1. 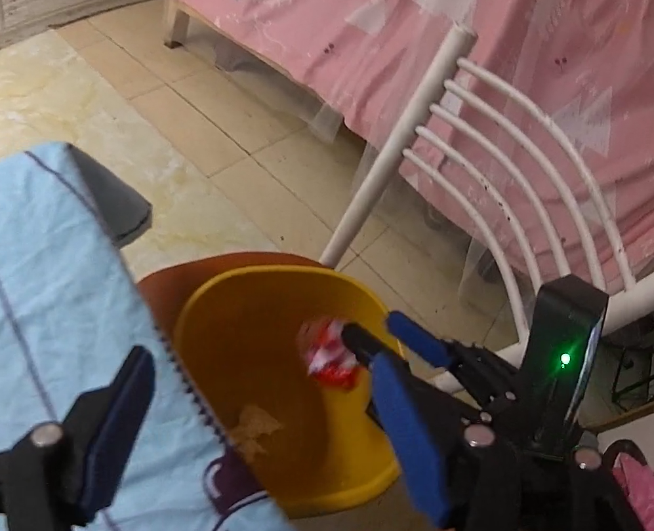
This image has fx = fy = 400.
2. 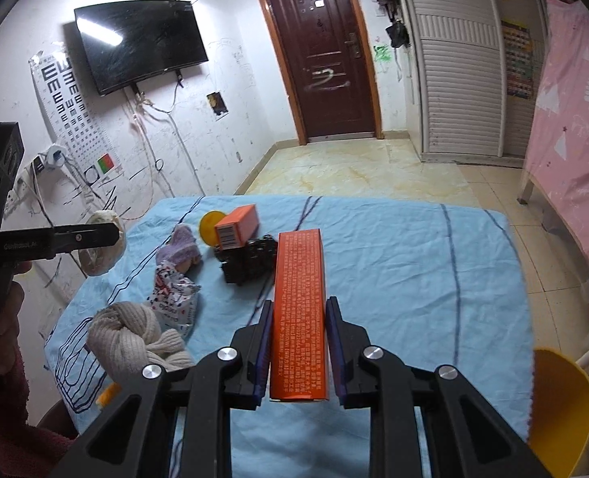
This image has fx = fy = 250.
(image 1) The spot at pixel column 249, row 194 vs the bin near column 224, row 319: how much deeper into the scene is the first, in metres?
0.860 meters
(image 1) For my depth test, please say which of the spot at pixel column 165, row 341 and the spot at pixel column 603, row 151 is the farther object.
The spot at pixel column 603, row 151
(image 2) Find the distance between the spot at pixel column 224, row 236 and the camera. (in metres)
0.222 meters
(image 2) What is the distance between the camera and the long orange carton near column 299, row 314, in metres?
0.108 meters
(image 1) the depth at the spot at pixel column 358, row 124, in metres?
1.206 meters
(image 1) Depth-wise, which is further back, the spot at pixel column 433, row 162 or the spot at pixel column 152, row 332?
The spot at pixel column 433, row 162
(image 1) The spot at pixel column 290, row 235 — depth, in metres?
1.238 meters
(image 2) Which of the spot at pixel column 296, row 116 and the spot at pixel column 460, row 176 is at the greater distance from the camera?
The spot at pixel column 296, row 116
